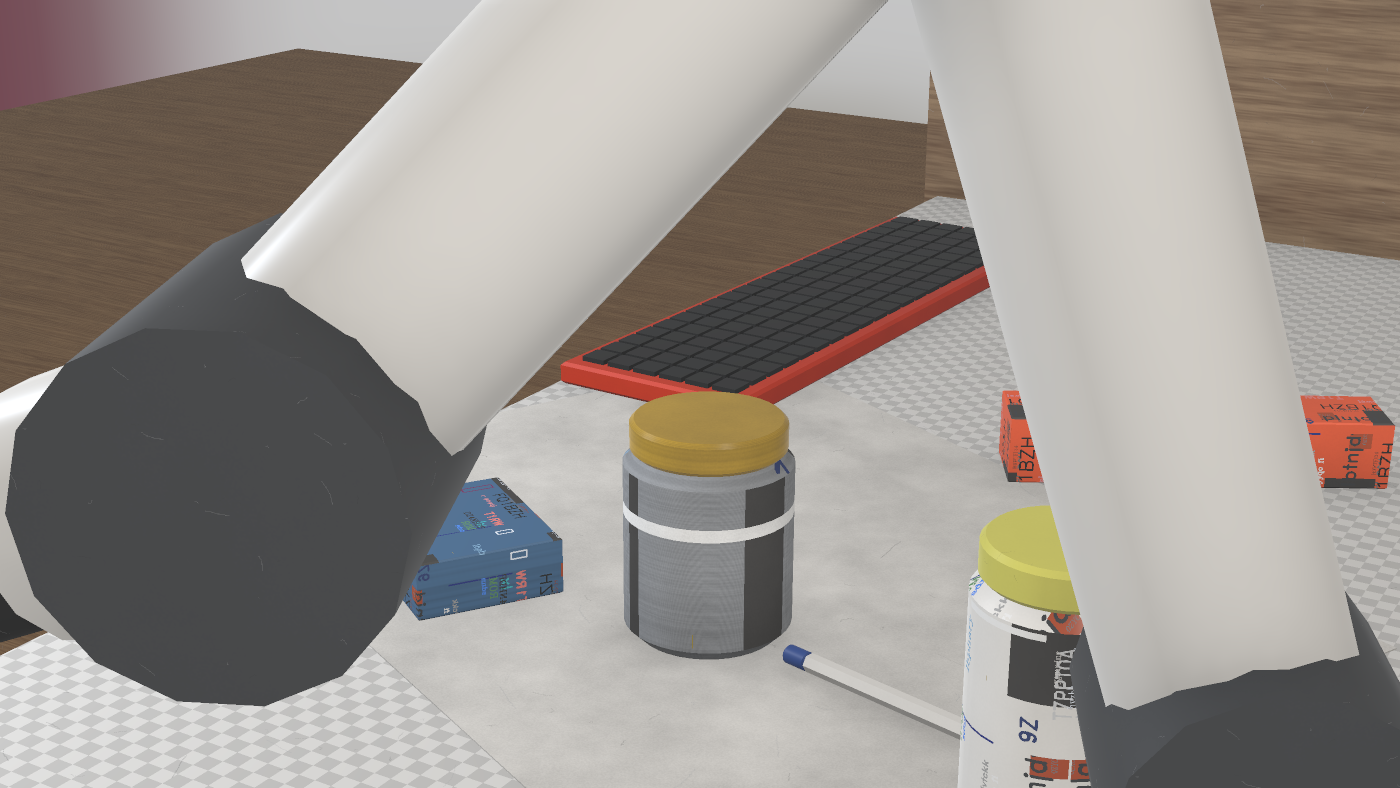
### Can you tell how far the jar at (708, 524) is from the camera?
~823mm

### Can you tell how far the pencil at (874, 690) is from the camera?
~812mm

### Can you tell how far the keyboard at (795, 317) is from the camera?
~1267mm

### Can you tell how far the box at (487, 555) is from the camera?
~890mm

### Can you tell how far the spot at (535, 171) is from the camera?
~446mm

